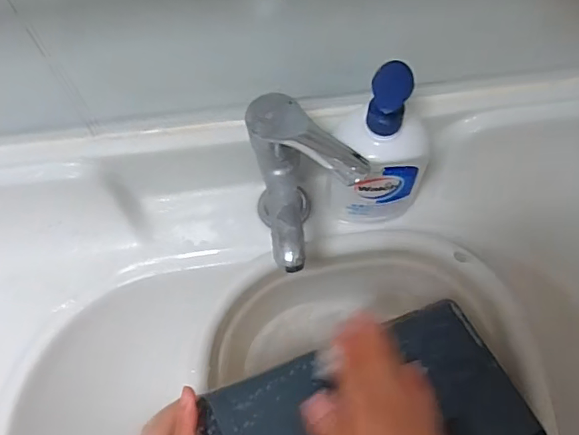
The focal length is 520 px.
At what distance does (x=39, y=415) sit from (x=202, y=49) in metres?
0.382

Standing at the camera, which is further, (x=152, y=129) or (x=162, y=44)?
(x=152, y=129)

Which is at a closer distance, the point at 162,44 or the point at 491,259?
the point at 162,44

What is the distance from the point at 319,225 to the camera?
22.34 inches

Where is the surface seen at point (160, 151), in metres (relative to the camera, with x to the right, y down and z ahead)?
(-0.136, -0.070, 0.552)

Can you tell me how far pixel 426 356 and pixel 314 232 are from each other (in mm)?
201

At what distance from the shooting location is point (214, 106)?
0.519m

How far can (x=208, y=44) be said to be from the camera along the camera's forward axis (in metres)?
0.482

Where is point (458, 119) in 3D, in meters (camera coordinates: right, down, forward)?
(0.173, -0.100, 0.534)

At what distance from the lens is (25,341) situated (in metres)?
0.525

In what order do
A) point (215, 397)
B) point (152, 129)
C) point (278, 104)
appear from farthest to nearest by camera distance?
point (152, 129), point (278, 104), point (215, 397)

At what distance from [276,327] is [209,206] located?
5.97 inches

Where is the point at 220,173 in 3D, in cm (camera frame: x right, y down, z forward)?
(-7.5, -4.8, 56.7)

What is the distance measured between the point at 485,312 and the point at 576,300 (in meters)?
0.100

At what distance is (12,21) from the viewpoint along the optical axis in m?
0.390

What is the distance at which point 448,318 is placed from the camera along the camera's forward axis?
1.441 feet

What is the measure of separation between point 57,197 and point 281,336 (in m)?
0.283

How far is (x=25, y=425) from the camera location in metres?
0.493

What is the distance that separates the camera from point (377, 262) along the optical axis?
53.3 centimetres

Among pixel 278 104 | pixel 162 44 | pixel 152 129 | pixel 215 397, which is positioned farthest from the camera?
pixel 152 129

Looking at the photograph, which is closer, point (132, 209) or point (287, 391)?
point (287, 391)

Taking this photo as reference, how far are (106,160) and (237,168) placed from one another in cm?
13.6

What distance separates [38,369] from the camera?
1.687 feet
